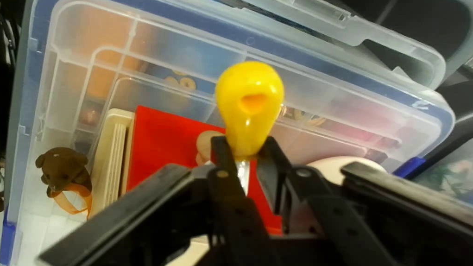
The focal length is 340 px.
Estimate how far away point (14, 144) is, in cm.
39.0
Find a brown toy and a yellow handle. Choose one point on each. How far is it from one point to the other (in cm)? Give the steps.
Brown toy: at (62, 161), depth ≈ 28.7 cm
Yellow handle: at (249, 86), depth ≈ 14.2 cm
Gap in the image plane ≈ 13.9 cm
Depth gap = 28.7 − 14.2 = 14.5 cm
Total distance = √(gap in the image plane² + depth gap²) = √(13.9² + 14.5²) = 20.1 cm
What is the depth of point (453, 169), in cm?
38.7
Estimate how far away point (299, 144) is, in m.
0.322
